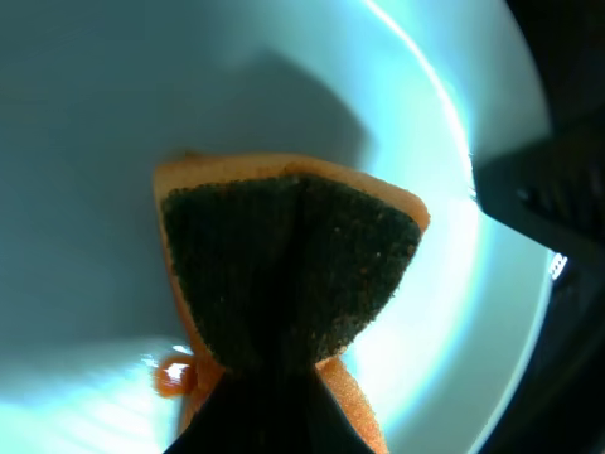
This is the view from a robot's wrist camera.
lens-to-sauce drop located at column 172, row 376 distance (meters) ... 0.10
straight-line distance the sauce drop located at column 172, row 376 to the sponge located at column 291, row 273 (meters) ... 0.05
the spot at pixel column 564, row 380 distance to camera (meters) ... 0.17
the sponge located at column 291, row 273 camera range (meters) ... 0.08
